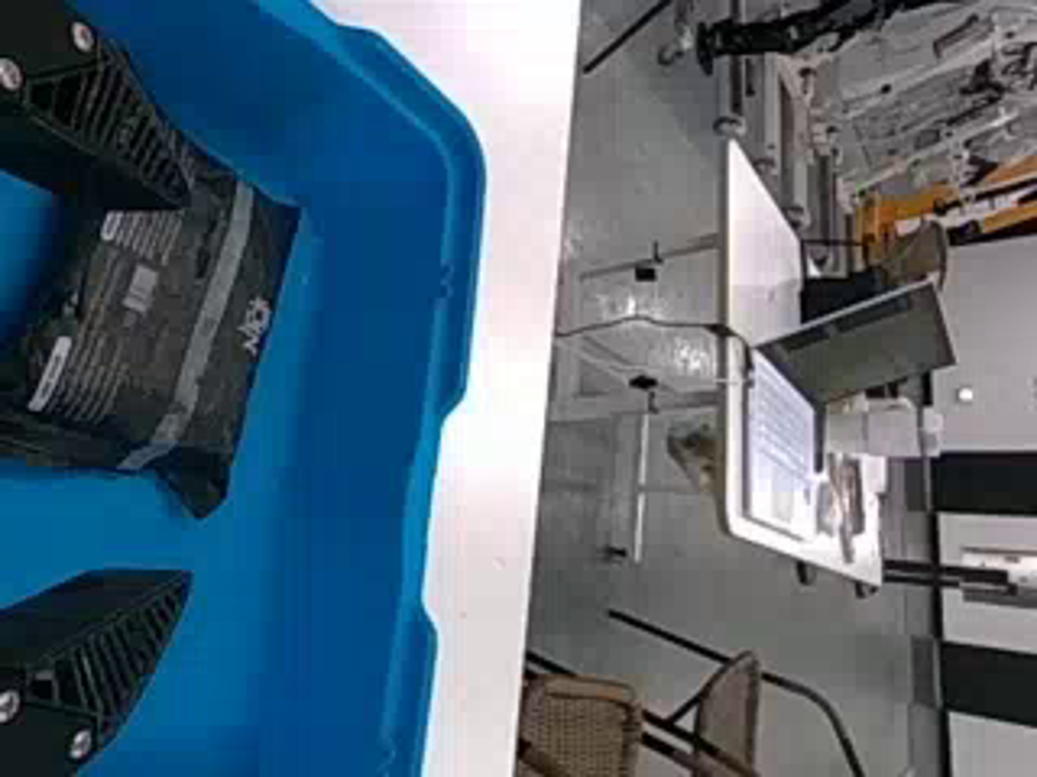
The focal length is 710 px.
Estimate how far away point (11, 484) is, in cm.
22.2
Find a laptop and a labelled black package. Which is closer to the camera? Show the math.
Laptop: pixel (873, 344), depth ≈ 103.8 cm
Labelled black package: pixel (115, 393), depth ≈ 21.6 cm
Depths: 21.6 < 103.8
Closer: labelled black package
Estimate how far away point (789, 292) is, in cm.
125.2
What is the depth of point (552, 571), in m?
1.898
